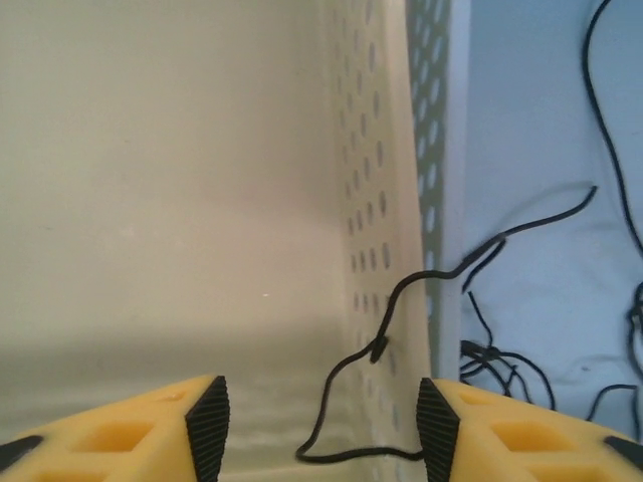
Estimate the distance between the camera and the spot at (212, 288).

Approximately 6.9 inches

Is the spot at (463, 32) more remote from the camera than the spot at (81, 325)?

No

Let me know the depth of the spot at (402, 30).

Approximately 4.1 inches

From the viewpoint of this shot, is the spot at (286, 452) under 4 inches away?

No

